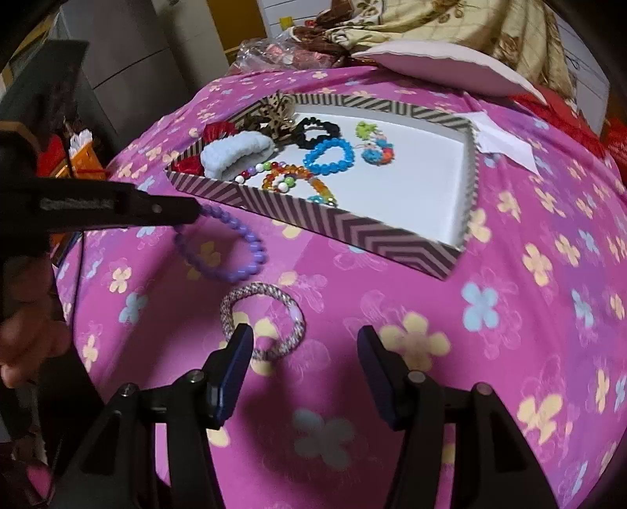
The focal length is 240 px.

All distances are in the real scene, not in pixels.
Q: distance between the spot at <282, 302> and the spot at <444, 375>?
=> ~0.119 m
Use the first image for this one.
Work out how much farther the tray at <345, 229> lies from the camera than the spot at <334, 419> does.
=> ~0.046 m
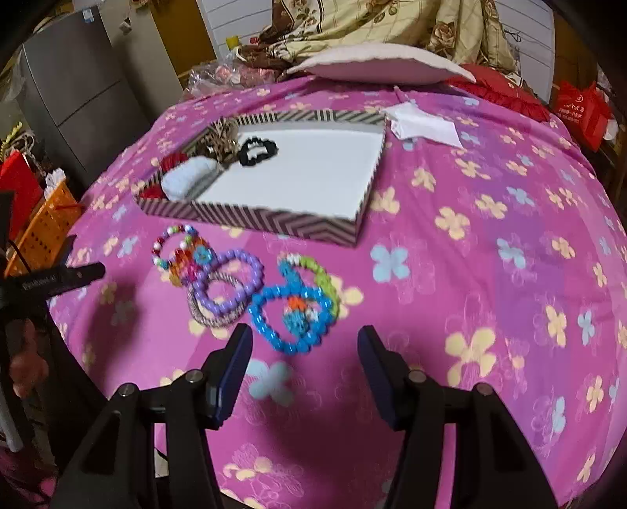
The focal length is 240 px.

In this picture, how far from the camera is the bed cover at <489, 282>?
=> ~0.161 m
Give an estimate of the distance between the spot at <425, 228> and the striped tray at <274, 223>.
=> ~0.144 m
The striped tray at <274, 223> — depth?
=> ~0.219 m
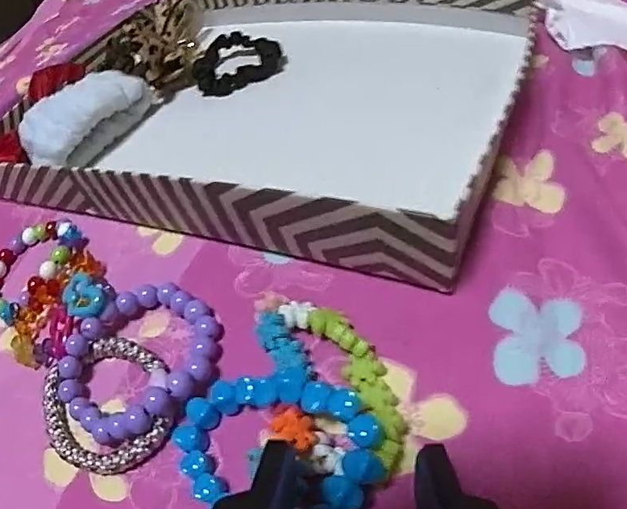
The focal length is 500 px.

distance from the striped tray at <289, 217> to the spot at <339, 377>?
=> ~0.058 m
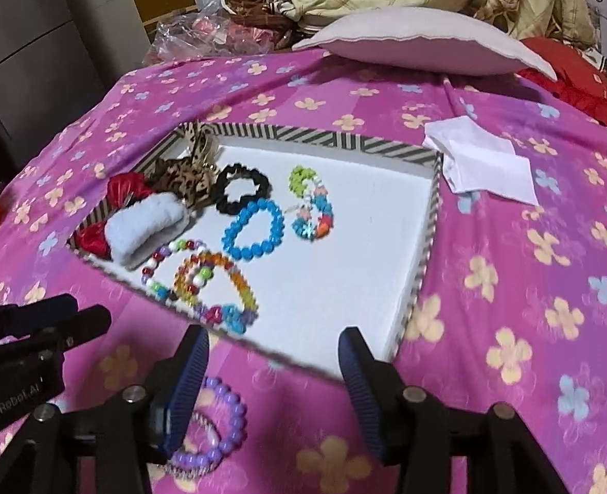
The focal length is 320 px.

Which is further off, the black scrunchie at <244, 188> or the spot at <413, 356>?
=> the black scrunchie at <244, 188>
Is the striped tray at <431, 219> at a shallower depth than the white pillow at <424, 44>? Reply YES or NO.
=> YES
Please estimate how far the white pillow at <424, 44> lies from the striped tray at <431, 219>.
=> ~0.336 m
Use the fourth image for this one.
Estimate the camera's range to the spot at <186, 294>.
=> ~0.240 m
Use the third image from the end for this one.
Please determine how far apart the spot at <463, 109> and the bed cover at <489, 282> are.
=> ~0.428 m
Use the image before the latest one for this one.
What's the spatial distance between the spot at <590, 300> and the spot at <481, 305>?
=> ~0.041 m
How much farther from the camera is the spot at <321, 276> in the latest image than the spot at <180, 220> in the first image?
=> 0.107 m
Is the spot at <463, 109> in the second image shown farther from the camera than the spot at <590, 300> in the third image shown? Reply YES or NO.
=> YES
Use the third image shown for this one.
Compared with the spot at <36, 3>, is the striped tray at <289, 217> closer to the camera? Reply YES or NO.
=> YES
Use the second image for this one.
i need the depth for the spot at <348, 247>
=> ~0.212 m
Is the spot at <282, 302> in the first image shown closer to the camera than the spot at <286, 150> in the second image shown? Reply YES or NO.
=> YES
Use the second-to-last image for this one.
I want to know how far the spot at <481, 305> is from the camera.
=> ~0.163 m
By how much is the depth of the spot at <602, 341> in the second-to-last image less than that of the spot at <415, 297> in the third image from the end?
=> 0.031 m
